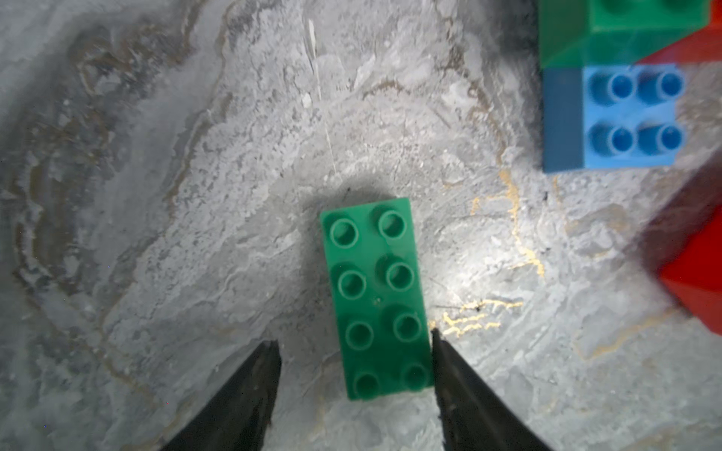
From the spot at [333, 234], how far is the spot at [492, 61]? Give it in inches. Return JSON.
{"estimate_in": 3.7}

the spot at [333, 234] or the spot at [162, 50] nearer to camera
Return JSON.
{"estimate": "spot at [333, 234]"}

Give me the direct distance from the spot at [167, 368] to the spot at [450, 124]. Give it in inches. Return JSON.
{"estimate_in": 6.1}

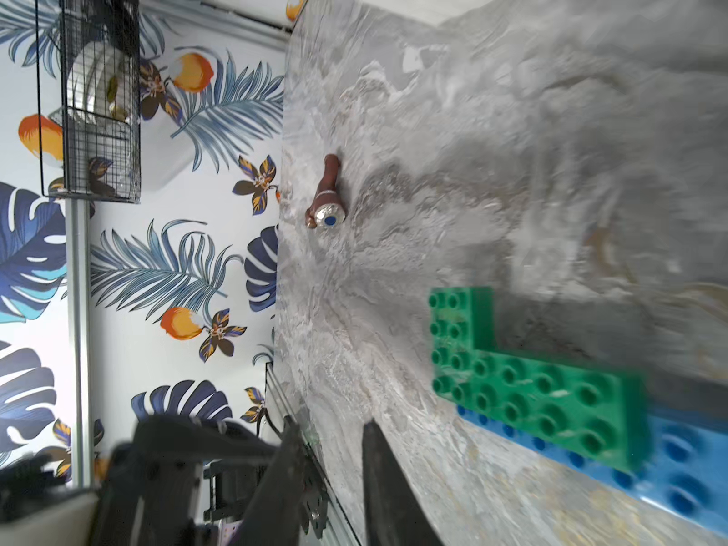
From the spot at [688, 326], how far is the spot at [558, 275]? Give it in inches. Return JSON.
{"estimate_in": 2.0}

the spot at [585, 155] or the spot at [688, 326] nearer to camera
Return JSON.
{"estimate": "spot at [688, 326]"}

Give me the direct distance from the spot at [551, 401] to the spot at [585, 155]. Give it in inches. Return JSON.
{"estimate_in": 4.5}

